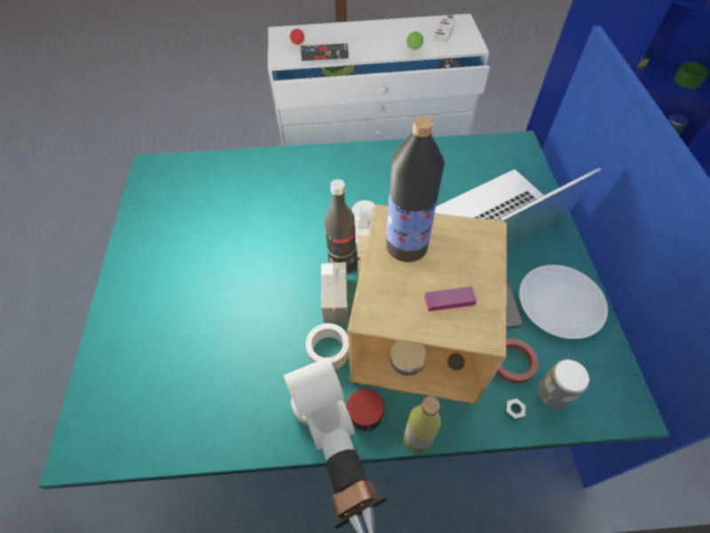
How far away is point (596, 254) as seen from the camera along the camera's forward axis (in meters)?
1.341

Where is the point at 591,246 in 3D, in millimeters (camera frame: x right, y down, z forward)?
(703, -59, 1366)

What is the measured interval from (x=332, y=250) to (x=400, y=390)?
376 mm

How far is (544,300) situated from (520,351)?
163 millimetres

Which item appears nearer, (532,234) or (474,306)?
(474,306)

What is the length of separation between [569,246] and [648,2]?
1.060m

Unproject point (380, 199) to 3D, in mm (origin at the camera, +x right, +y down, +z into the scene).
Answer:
(76, -202, 1388)

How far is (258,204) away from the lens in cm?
138.2

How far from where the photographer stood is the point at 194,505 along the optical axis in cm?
150.1

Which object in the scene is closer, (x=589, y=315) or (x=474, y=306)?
(x=474, y=306)

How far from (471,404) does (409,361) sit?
168mm

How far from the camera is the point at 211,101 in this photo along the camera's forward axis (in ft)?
8.879

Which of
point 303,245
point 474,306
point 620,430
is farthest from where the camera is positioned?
point 303,245

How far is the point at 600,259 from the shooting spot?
1.324 metres

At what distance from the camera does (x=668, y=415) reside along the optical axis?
108.4 centimetres

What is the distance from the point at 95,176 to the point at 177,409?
180.6cm

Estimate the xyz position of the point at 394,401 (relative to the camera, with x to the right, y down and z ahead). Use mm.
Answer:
(89, 304, 1040)

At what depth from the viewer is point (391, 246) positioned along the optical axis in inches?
36.14

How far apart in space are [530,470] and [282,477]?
0.833 m

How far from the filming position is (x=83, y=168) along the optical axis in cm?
240.1

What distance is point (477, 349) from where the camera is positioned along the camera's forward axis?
2.706 feet

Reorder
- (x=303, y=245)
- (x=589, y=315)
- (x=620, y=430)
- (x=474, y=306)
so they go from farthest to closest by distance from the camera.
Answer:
1. (x=303, y=245)
2. (x=589, y=315)
3. (x=620, y=430)
4. (x=474, y=306)
